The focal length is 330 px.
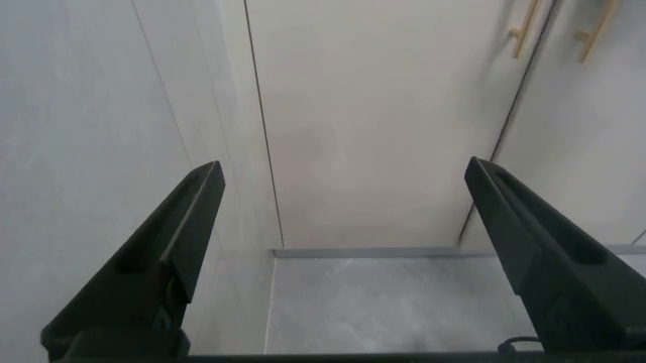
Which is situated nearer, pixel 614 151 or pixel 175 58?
pixel 175 58

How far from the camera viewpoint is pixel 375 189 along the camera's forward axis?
642mm

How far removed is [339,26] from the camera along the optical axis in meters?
0.435

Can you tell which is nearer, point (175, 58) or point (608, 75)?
point (175, 58)

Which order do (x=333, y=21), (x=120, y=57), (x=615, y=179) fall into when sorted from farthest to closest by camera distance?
(x=615, y=179) > (x=333, y=21) > (x=120, y=57)

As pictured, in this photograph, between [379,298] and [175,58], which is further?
[379,298]

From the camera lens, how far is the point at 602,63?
0.476 meters

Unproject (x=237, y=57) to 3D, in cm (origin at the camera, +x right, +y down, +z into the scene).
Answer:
(-11.7, -18.0, 46.3)

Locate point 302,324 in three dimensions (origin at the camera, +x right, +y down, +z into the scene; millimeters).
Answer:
(-40, 299, 705)

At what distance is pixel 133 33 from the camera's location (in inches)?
9.39

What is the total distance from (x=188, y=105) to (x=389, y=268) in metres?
0.622

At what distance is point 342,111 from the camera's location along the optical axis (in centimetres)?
52.4

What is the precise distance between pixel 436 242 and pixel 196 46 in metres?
0.643

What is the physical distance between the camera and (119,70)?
0.224 metres

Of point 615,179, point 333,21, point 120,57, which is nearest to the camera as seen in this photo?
point 120,57

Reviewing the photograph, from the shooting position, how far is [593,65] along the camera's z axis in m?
0.479

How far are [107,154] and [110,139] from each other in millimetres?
11

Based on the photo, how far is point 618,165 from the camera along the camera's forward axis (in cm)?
61.4

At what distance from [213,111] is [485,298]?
2.316ft

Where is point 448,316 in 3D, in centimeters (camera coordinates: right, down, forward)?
(28.0, 28.8, 71.8)

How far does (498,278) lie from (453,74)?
539mm

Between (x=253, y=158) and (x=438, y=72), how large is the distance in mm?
331

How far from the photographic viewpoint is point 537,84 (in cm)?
49.7
